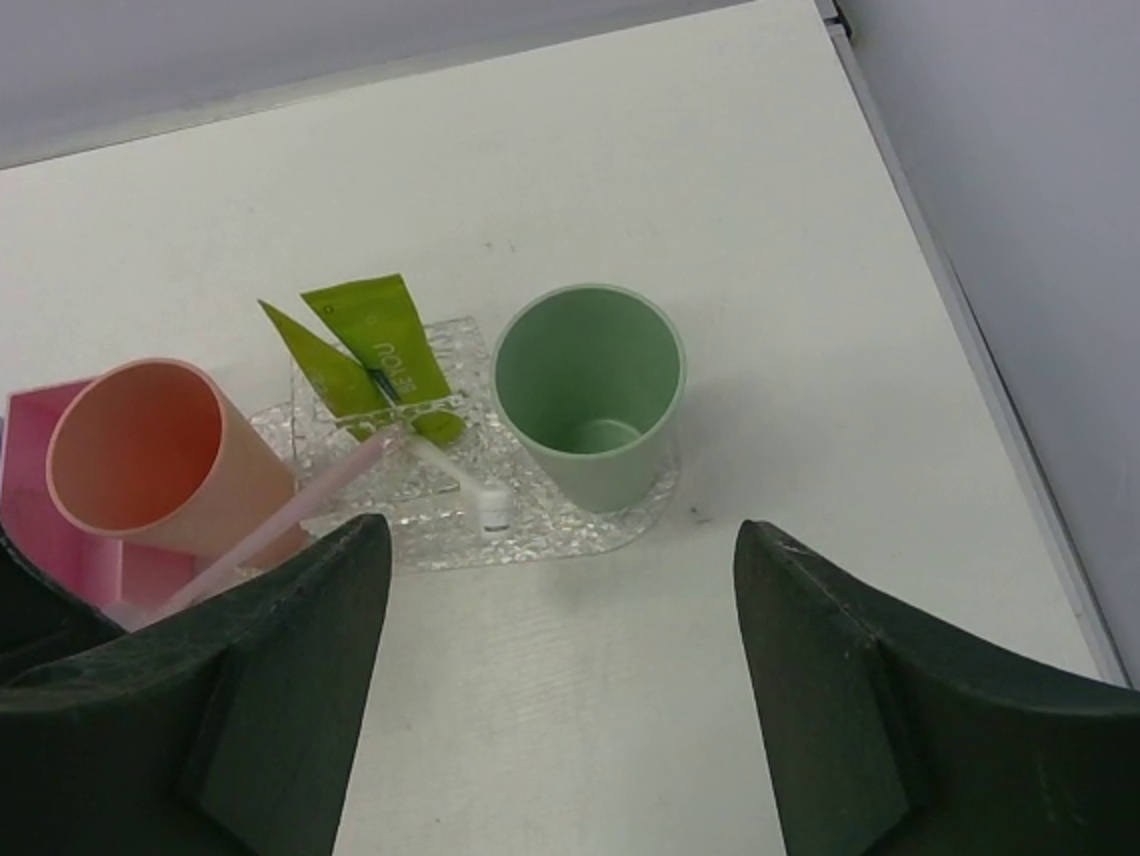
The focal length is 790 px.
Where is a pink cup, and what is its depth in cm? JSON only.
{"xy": [153, 465], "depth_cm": 41.6}
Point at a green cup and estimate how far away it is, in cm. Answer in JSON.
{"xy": [589, 361], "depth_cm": 41.7}
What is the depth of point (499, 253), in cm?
53.2
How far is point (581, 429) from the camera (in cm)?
47.2
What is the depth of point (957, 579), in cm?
42.8
